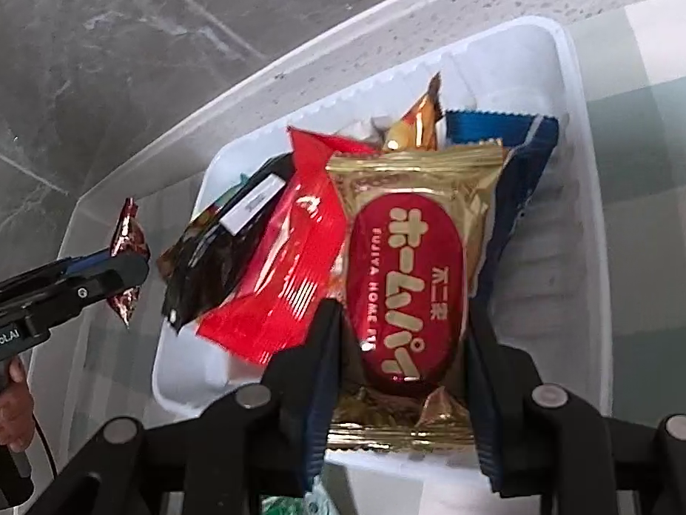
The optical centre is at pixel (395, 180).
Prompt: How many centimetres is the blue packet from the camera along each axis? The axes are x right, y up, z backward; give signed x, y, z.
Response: [5.3, 2.1, -17.7]

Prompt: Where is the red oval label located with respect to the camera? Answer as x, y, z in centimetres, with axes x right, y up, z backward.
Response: [0.2, -1.8, -10.2]

